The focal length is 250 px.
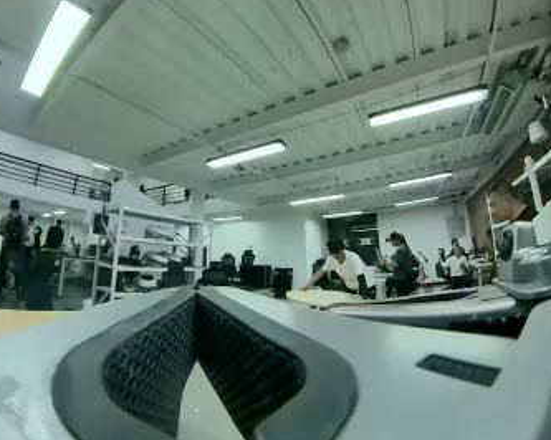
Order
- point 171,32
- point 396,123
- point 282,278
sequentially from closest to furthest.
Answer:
point 171,32 < point 396,123 < point 282,278

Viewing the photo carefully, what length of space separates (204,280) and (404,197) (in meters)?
5.127

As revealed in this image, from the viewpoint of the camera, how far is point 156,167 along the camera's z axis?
4035 millimetres

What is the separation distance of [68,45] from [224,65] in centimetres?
129.6

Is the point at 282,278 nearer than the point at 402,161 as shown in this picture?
No

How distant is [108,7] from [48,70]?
2.177ft

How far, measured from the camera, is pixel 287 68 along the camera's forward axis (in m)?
2.040

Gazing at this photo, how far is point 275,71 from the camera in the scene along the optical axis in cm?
206.3

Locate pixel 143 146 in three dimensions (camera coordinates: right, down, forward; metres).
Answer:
(-1.955, -1.075, 3.271)

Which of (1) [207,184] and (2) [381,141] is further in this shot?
(1) [207,184]

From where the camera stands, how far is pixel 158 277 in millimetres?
3711

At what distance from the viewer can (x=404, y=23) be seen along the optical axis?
1.619 meters

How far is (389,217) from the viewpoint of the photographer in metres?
7.079

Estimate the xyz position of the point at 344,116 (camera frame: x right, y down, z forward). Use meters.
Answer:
(0.895, -1.211, 2.975)

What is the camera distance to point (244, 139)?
132.66 inches

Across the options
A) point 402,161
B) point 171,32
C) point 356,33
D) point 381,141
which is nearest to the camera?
point 171,32

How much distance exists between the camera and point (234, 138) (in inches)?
116.84

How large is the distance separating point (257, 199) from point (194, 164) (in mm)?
2167

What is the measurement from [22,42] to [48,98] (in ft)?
2.250

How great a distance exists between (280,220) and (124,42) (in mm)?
6051

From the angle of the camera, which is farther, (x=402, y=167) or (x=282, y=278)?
(x=282, y=278)

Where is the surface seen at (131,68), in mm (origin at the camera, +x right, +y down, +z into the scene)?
(-1225, -1340, 1691)

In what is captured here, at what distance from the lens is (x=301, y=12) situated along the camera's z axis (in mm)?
1448
